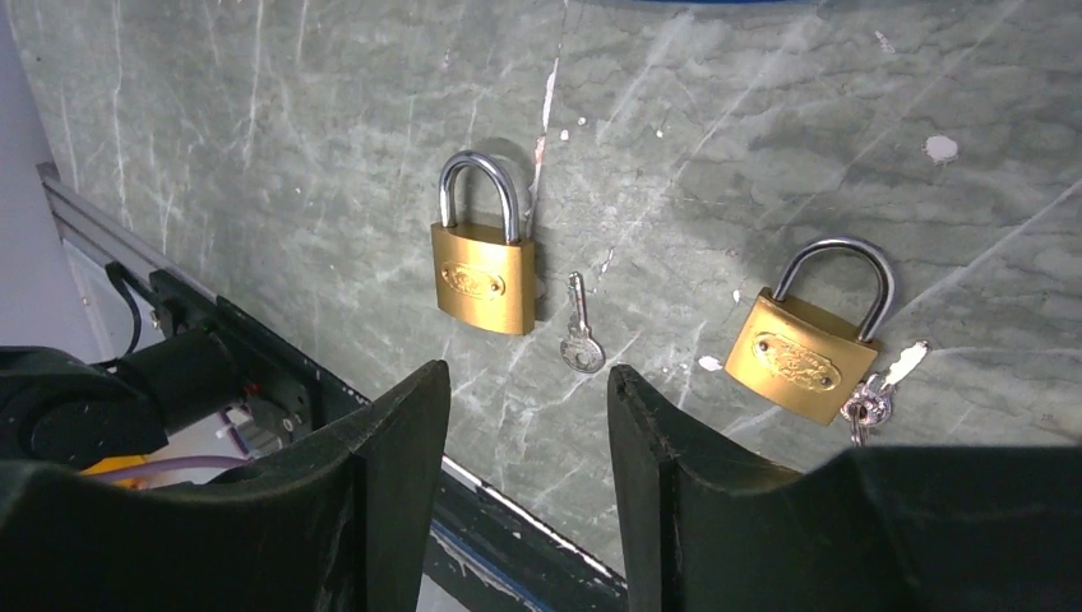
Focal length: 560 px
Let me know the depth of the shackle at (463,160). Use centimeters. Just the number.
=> 20.8
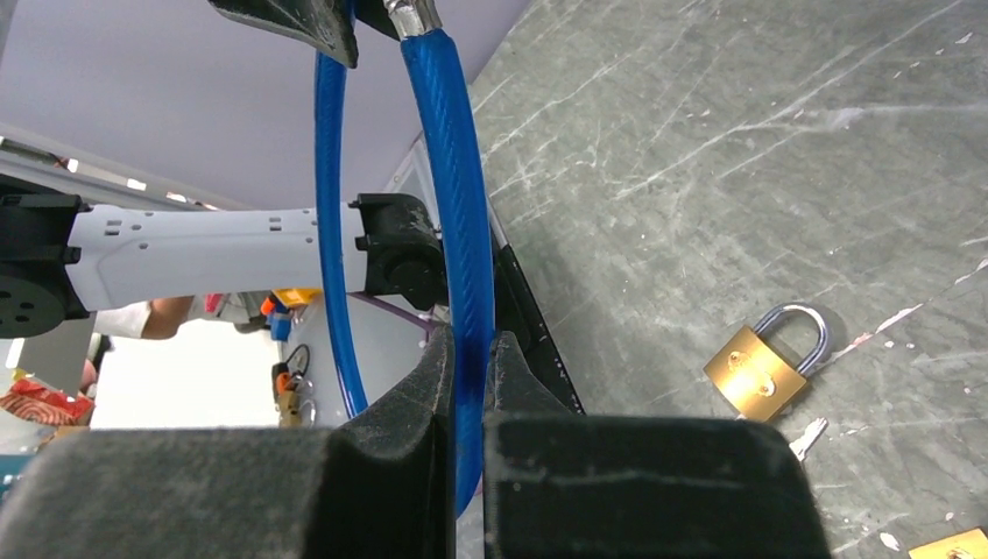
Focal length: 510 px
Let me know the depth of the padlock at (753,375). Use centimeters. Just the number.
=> 29.7
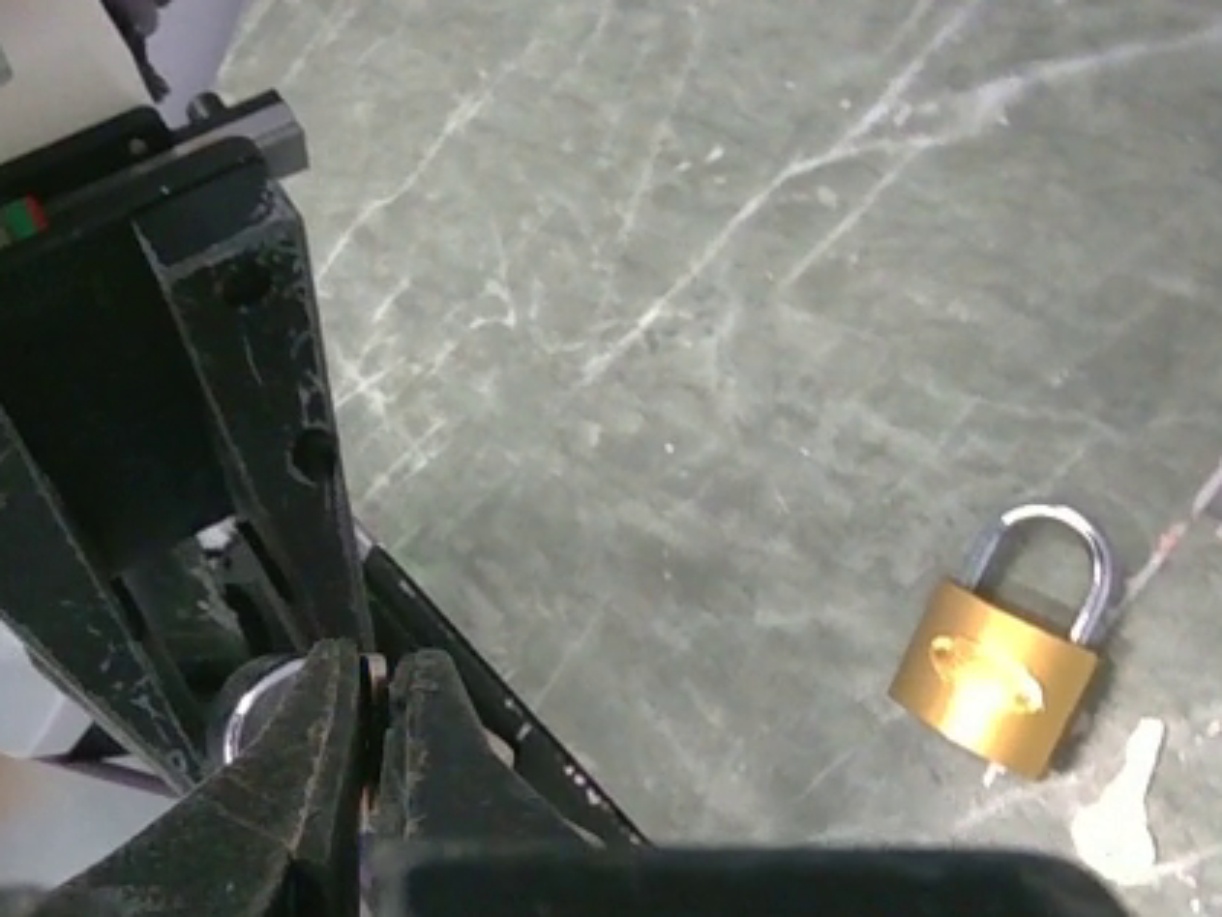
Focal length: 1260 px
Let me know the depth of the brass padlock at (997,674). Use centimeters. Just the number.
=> 34.6
